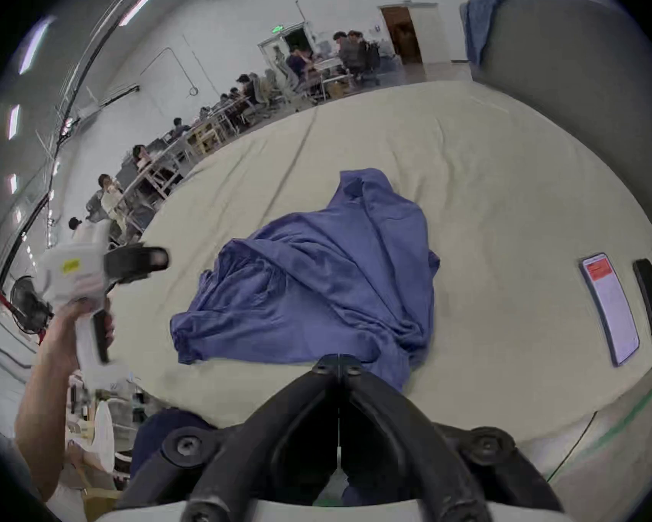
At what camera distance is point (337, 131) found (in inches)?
26.06

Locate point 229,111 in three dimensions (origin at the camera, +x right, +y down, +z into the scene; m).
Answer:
(-2.239, -3.392, 3.904)

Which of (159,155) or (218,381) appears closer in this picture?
(218,381)

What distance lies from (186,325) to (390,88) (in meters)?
1.37

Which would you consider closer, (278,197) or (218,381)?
(218,381)

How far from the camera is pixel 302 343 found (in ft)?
0.87

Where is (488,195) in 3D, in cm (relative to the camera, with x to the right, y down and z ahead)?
(28.0, -11.6, 29.6)

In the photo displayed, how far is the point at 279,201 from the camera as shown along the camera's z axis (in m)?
0.50

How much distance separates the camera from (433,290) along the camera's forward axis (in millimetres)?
239

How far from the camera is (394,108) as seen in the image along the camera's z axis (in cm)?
67.3

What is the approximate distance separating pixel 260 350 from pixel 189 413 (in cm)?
19.0

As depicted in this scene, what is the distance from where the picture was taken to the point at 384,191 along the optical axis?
1.128 feet

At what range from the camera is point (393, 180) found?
40.1 cm

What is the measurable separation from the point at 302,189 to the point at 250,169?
36.2cm

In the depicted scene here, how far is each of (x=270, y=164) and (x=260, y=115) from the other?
15.182 feet

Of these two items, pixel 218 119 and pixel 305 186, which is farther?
pixel 218 119

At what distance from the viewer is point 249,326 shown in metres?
0.30

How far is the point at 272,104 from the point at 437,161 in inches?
206.90

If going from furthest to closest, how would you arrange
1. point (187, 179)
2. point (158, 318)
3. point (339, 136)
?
point (187, 179) → point (339, 136) → point (158, 318)

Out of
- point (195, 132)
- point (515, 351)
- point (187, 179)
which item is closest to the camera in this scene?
point (515, 351)

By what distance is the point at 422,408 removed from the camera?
0.18 meters

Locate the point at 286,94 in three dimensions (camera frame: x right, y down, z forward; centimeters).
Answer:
(-105.2, -419.2, 439.6)

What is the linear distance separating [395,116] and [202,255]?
731 mm
